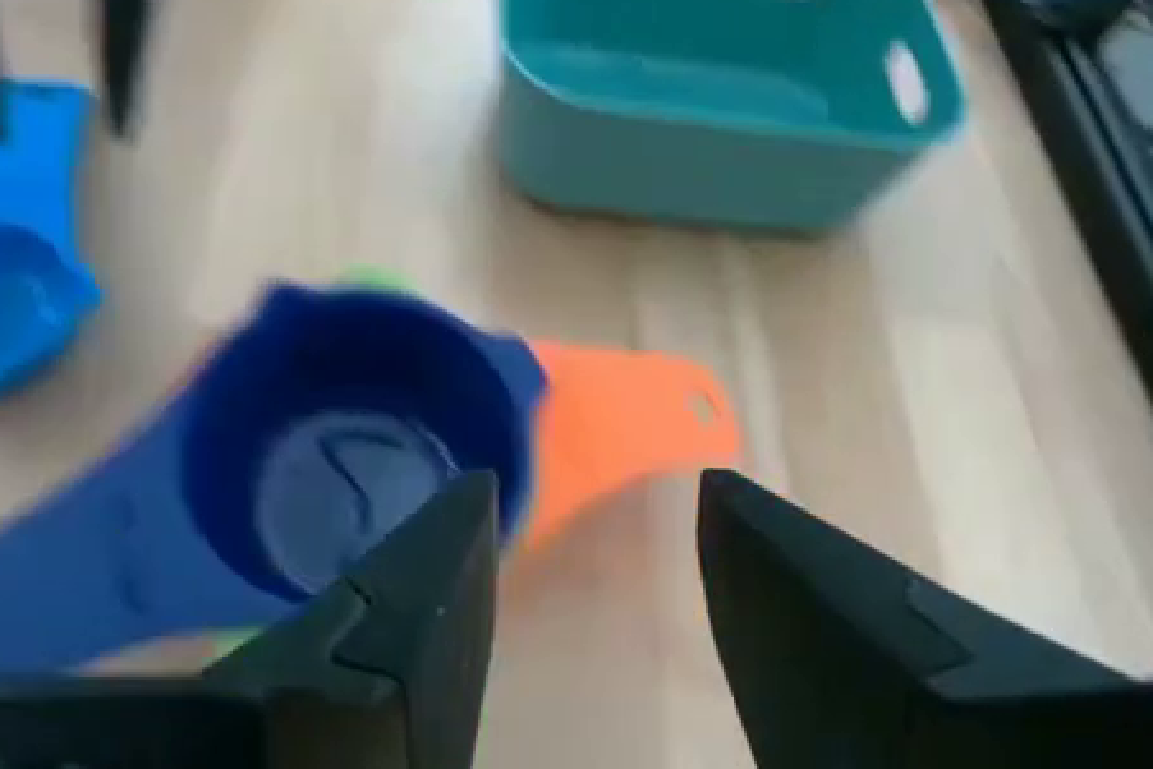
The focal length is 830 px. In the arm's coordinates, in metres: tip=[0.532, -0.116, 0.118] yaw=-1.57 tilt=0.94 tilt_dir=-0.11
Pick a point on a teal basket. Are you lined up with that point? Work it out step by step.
Teal basket: at (717, 77)
Spot straight below the gripper: (495, 708)
Offset right in the picture: about 0.084 m
Offset up in the picture: about 0.247 m
Picture right, in the arm's axes = (cos(yaw), sin(yaw)) = (cos(-1.57), sin(-1.57)) = (0.001, -1.000)
Picture up, in the arm's axes = (-sin(yaw), cos(yaw)) = (1.000, 0.001)
Move = offset right * picture right + offset up * picture up = 0.084 * (0.001, -1.000) + 0.247 * (1.000, 0.001) = (0.247, -0.084) m
Target = tip + move = (0.532, -0.116) + (0.247, -0.084) = (0.779, -0.200) m
Distance to move = sqrt(0.247^2 + (-0.084)^2) = 0.261 m
Lined up (within 0.02 m)? 0.261 >= 0.02, so no
